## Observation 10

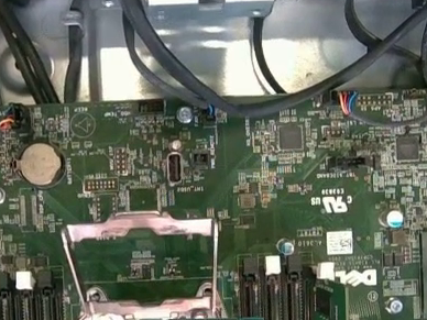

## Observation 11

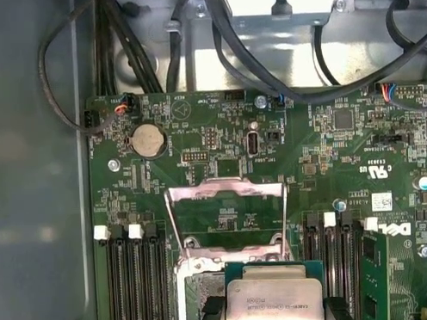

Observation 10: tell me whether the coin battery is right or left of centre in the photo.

left

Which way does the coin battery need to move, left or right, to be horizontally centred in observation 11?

right

